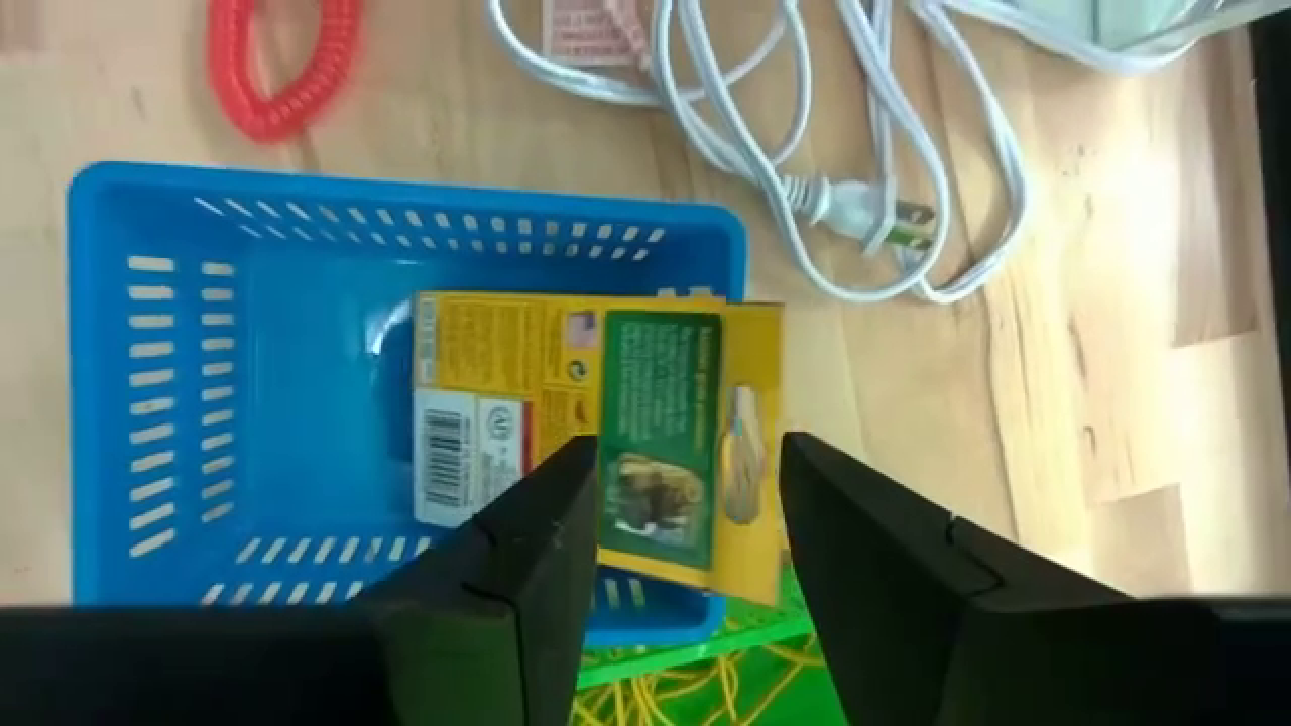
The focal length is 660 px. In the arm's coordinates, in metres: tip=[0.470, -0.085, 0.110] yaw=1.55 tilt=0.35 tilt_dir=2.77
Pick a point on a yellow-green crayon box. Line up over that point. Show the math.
Yellow-green crayon box: at (658, 414)
Where the gripper would land: (668, 435)
Offset right in the image: about -0.002 m
Offset up in the image: about 0.005 m
Image right, in the arm's axes = (cos(yaw), sin(yaw)) = (cos(1.55), sin(1.55)) = (0.021, 1.000)
Image up, in the arm's axes = (-sin(yaw), cos(yaw)) = (-1.000, 0.021)
Move = offset right * image right + offset up * image up = -0.002 * (0.021, 1.000) + 0.005 * (-1.000, 0.021) = (-0.005, -0.002) m
Target = tip + move = (0.470, -0.085) + (-0.005, -0.002) = (0.465, -0.087) m
Distance to move = sqrt((-0.005)^2 + (-0.002)^2) = 0.005 m
Lined up already (within 0.02 m)? 0.005 < 0.02, so yes
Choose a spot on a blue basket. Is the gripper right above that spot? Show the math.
Blue basket: at (245, 404)
Where the gripper would land: (668, 435)
Offset right in the image: about -0.120 m
Offset up in the image: about 0.003 m
Image right, in the arm's axes = (cos(yaw), sin(yaw)) = (cos(1.55), sin(1.55)) = (0.021, 1.000)
Image up, in the arm's axes = (-sin(yaw), cos(yaw)) = (-1.000, 0.021)
Move = offset right * image right + offset up * image up = -0.120 * (0.021, 1.000) + 0.003 * (-1.000, 0.021) = (-0.006, -0.120) m
Target = tip + move = (0.470, -0.085) + (-0.006, -0.120) = (0.464, -0.205) m
Distance to move = sqrt((-0.006)^2 + (-0.120)^2) = 0.120 m
Lined up (within 0.02 m)? 0.120 >= 0.02, so no
